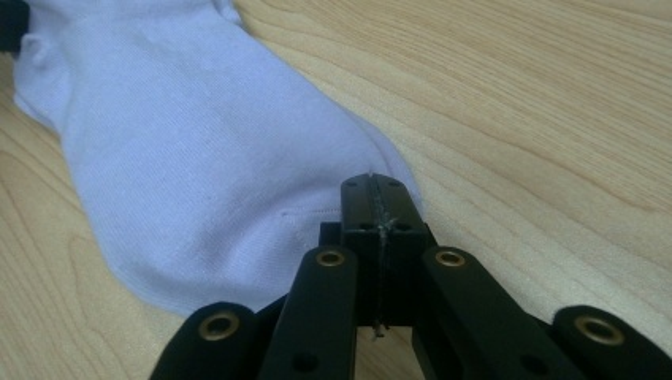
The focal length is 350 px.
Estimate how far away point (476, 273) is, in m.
0.066
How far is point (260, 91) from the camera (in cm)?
11.1
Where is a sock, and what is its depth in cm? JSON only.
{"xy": [213, 149], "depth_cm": 9.6}
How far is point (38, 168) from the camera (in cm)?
13.6
